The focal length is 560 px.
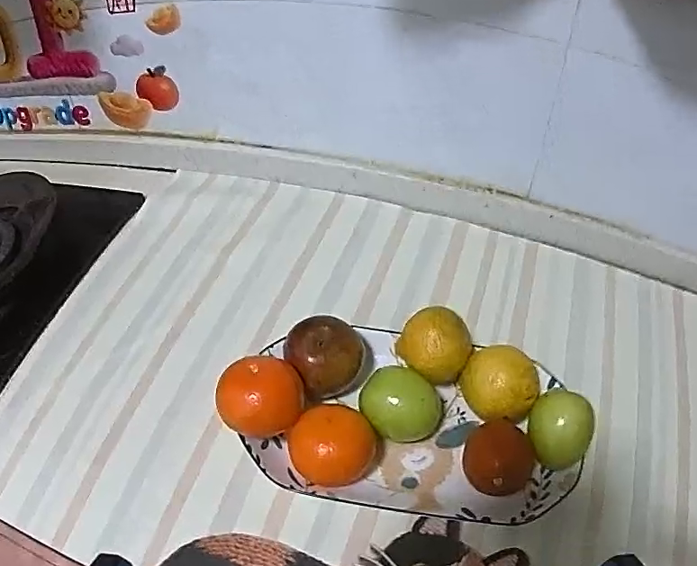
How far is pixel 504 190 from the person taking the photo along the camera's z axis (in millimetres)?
590

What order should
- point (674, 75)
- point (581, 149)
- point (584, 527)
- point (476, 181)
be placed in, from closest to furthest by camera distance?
point (584, 527) → point (674, 75) → point (581, 149) → point (476, 181)

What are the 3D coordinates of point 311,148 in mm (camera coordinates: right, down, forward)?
(-43, -159, 634)

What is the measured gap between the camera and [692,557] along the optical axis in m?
0.35

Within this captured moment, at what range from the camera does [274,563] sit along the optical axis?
1.184ft

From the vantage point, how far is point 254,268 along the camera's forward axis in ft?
1.86

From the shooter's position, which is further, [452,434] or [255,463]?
[452,434]

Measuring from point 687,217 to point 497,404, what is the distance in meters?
0.33

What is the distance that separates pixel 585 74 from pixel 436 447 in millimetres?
368

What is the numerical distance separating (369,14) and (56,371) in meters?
0.45

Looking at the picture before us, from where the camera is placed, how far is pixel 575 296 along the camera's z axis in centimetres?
55.0

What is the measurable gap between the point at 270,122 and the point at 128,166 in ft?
0.75

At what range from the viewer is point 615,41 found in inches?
16.85

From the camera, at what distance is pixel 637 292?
55.7 centimetres

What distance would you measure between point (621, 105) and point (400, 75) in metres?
0.22

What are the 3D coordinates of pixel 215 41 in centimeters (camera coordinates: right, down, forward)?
(-14.4, -27.2, 56.0)

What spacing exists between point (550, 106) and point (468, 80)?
0.08 meters

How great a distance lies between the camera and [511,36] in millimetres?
463

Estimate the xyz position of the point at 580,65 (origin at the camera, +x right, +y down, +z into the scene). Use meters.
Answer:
(0.210, -0.213, 0.459)

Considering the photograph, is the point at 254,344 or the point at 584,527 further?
the point at 254,344

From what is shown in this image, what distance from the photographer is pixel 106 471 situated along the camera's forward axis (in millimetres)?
409

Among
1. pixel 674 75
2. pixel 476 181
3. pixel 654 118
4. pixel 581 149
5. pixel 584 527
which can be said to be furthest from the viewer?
pixel 476 181

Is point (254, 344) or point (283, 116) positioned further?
point (283, 116)
